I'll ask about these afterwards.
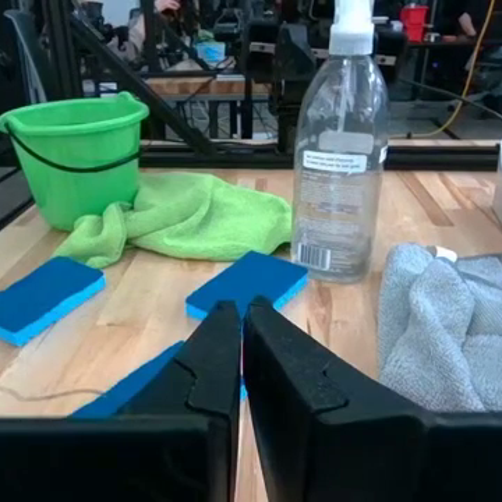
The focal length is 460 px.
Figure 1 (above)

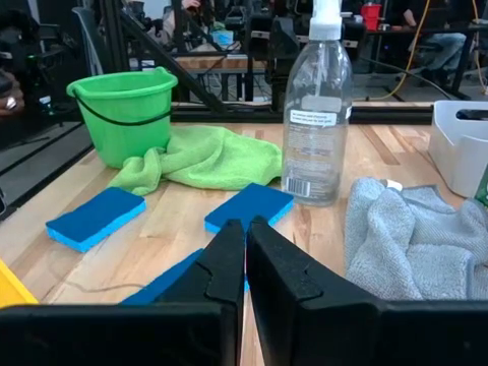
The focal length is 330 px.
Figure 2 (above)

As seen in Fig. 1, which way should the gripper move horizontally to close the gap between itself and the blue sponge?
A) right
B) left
B) left
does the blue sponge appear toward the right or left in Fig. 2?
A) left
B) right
A) left
